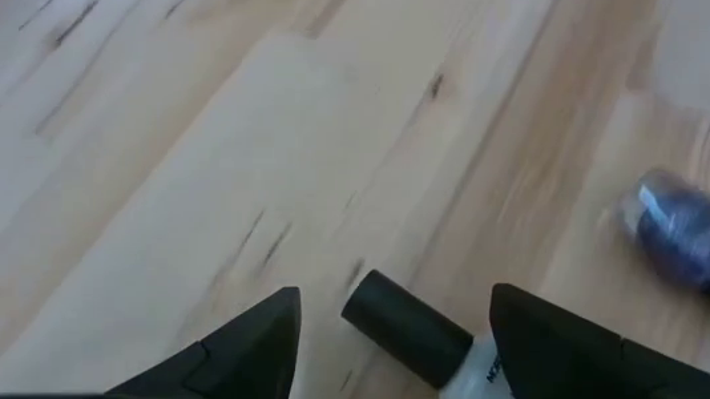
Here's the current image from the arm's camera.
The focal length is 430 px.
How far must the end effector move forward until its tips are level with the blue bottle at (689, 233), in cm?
1.0 centimeters.
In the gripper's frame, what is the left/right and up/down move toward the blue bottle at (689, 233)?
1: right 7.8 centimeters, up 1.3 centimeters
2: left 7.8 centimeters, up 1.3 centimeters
1
